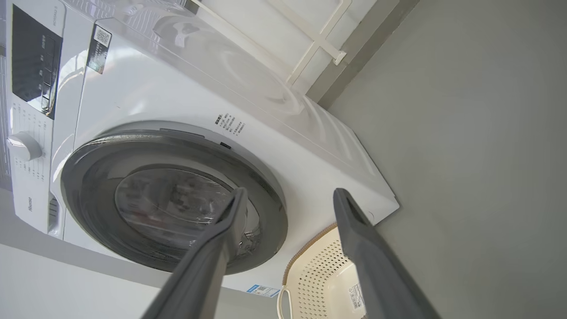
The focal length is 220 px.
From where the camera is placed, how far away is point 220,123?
1.242ft

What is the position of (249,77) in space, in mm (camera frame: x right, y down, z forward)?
(-76, -186, 504)

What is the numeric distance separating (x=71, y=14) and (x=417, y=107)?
30.45 inches

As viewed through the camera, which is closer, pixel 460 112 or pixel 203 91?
pixel 203 91

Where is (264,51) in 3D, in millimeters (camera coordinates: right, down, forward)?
(-87, -526, 1067)

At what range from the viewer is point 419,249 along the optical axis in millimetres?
457

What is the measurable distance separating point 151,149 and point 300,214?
1.130 ft

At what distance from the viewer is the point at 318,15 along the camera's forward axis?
100.0cm

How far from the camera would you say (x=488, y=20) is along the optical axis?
0.538 metres

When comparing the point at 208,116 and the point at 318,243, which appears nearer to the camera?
the point at 208,116

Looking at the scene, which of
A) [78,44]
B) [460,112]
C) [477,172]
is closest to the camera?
[78,44]

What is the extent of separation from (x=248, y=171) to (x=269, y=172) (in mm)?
62

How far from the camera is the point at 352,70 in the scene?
991mm

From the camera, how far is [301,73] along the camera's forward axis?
3.711 ft

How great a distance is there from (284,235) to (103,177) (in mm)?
383

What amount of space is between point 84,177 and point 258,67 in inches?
18.81

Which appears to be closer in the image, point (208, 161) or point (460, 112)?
point (208, 161)

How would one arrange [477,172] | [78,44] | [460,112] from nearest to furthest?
[78,44] < [477,172] < [460,112]

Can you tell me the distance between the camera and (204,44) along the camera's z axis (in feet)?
1.576

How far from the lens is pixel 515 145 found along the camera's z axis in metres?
0.383

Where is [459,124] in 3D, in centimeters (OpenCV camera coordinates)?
(41.6, -7.7, 49.9)

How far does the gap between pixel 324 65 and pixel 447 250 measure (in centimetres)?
97.6

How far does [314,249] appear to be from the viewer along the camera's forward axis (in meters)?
0.579
